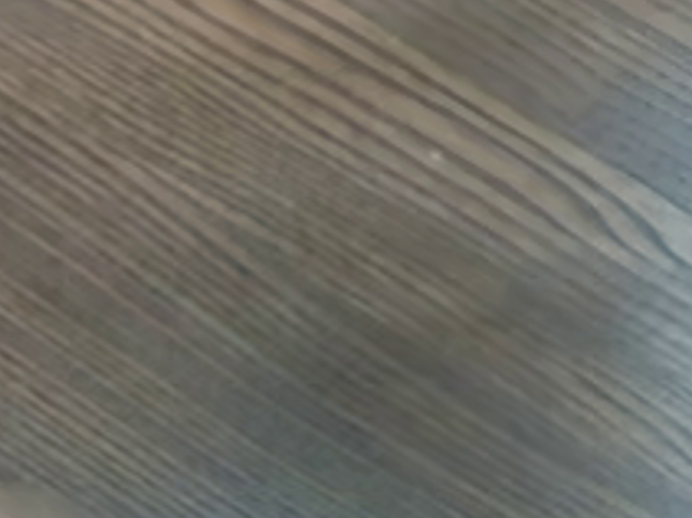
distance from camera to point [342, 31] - 0.31 m
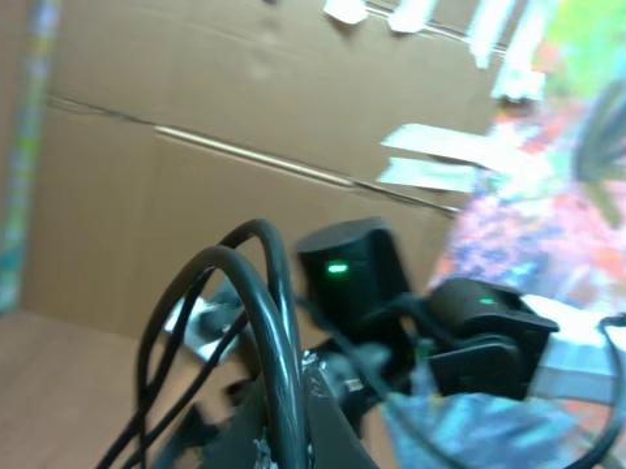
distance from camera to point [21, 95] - 0.70 m
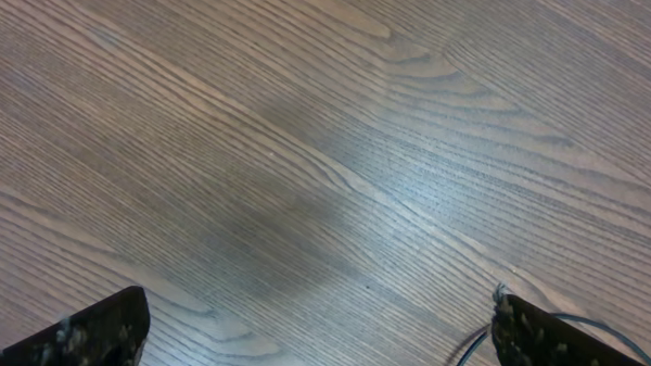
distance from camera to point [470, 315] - 0.30 m
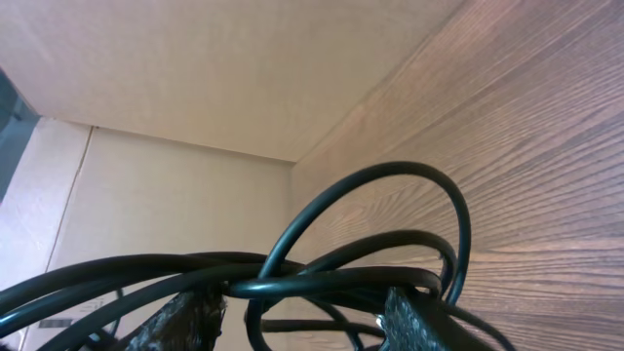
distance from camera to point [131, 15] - 0.54 m
